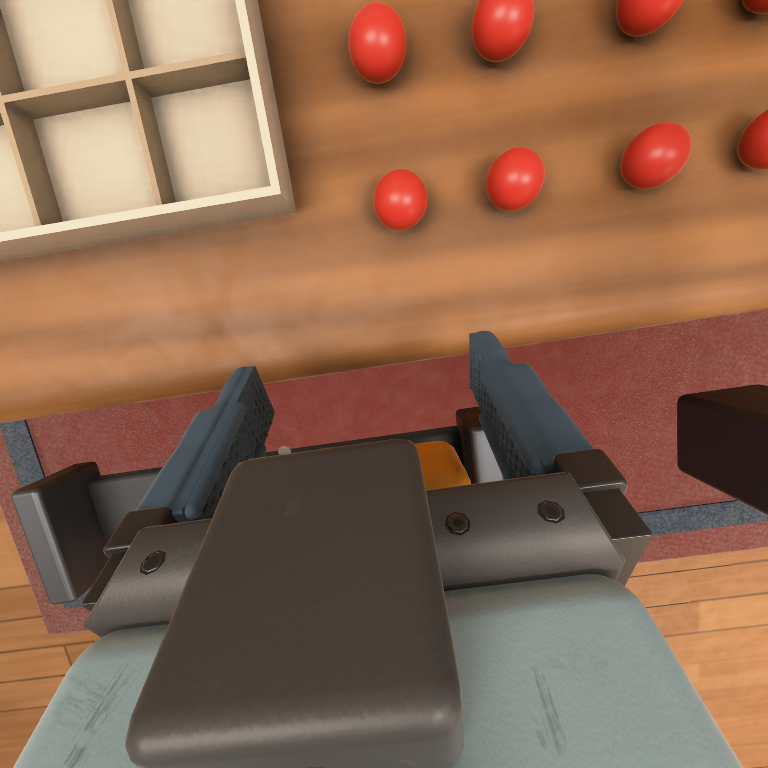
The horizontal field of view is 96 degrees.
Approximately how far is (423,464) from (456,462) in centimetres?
1.4

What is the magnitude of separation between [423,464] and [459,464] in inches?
0.59

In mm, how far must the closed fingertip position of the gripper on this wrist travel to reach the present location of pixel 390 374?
817

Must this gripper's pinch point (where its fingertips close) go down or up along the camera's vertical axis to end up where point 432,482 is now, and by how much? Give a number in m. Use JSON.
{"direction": "down", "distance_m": 0.042}

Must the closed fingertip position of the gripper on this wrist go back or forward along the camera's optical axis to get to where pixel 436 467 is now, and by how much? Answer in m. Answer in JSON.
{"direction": "back", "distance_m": 0.020}

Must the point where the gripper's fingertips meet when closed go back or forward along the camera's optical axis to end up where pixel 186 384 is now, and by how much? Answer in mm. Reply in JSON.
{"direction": "forward", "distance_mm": 54}

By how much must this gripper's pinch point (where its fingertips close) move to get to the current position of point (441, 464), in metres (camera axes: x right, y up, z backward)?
(0.032, -0.037, 0.018)

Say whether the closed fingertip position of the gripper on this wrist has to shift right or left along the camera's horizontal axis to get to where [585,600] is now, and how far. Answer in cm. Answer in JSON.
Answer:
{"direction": "right", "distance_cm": 3.9}

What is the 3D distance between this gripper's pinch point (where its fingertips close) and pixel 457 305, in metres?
0.077

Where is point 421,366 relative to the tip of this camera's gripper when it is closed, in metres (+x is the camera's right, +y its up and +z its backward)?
(0.115, 0.046, -0.811)

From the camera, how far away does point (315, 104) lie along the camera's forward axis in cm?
18.1

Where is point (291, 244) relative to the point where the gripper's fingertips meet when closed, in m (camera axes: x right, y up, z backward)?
(-0.044, 0.075, -0.036)

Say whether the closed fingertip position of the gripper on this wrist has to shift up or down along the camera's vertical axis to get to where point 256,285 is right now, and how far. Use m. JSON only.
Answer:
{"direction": "up", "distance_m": 0.053}

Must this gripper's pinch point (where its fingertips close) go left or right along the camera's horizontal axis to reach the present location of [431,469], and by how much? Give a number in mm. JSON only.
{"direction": "right", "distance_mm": 27}

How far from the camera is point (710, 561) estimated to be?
108.6cm

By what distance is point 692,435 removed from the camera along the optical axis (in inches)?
7.72

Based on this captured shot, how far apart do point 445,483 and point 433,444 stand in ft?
0.108

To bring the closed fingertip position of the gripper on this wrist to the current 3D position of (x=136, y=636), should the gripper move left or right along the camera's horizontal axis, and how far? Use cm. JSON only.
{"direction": "left", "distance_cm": 3.3}

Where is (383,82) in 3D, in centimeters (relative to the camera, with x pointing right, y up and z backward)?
(0.0, 15.2, -17.2)

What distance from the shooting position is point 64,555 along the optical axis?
189 mm
